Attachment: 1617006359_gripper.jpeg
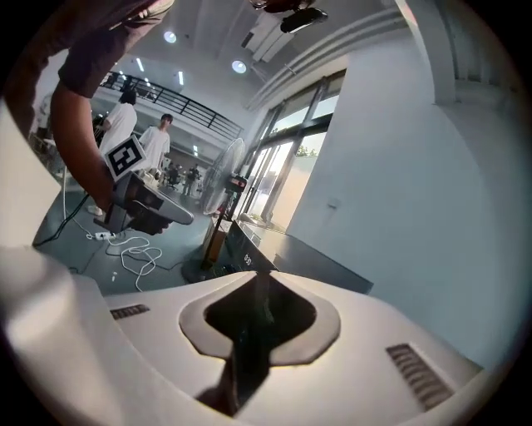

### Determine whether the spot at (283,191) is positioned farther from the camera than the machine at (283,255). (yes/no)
Yes.

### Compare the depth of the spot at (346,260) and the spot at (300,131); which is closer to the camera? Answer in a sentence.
Measured from the camera, the closer of the spot at (346,260) and the spot at (300,131) is the spot at (346,260).

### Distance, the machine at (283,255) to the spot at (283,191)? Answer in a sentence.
The machine at (283,255) and the spot at (283,191) are 6.2 feet apart.

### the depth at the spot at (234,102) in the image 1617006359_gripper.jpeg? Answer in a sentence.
Along the camera's viewing axis, the spot at (234,102) in the image 1617006359_gripper.jpeg is 14.9 feet out.

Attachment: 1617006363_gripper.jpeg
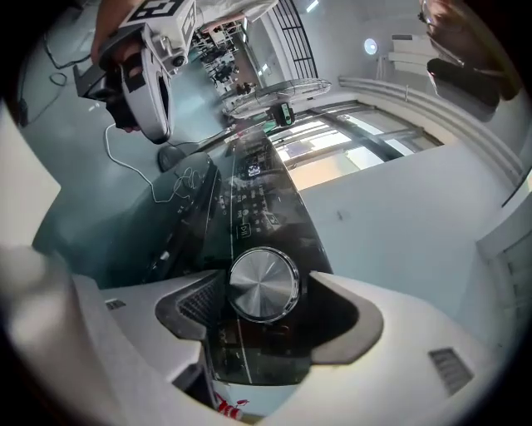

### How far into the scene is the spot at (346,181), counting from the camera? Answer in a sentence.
The z-distance from the camera to the spot at (346,181) is 3.4 feet.

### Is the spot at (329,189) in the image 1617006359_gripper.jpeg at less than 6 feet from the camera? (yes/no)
Yes.

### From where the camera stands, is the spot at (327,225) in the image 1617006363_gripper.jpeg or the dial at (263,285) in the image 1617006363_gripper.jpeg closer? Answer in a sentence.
In the comparison between the spot at (327,225) in the image 1617006363_gripper.jpeg and the dial at (263,285) in the image 1617006363_gripper.jpeg, the closer to the camera is the dial at (263,285) in the image 1617006363_gripper.jpeg.

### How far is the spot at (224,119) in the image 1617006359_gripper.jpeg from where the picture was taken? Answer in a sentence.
The distance between the camera and the spot at (224,119) in the image 1617006359_gripper.jpeg comes out to 15.3 feet.

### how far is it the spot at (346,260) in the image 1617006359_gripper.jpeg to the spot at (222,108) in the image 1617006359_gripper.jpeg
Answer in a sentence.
The distance separating the spot at (346,260) in the image 1617006359_gripper.jpeg and the spot at (222,108) in the image 1617006359_gripper.jpeg is roughly 21.6 feet.

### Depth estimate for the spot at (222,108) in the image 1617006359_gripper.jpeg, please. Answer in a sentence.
The z-distance from the camera to the spot at (222,108) in the image 1617006359_gripper.jpeg is 14.6 feet.

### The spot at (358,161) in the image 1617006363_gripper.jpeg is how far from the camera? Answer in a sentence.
The spot at (358,161) in the image 1617006363_gripper.jpeg is at a depth of 5.3 feet.

